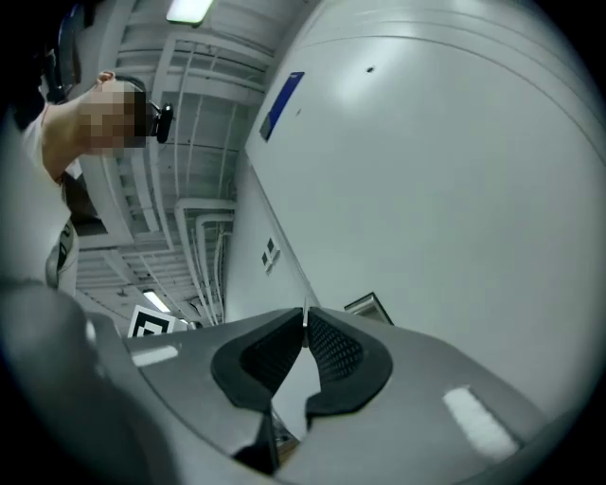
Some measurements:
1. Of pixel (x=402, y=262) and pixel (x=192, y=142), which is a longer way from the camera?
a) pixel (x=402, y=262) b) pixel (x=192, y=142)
b) pixel (x=192, y=142)
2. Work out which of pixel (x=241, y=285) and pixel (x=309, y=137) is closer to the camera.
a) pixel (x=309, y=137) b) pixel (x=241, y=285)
a) pixel (x=309, y=137)
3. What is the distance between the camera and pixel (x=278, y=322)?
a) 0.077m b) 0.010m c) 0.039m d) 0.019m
a) 0.077m
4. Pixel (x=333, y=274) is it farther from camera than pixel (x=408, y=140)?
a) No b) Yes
b) Yes
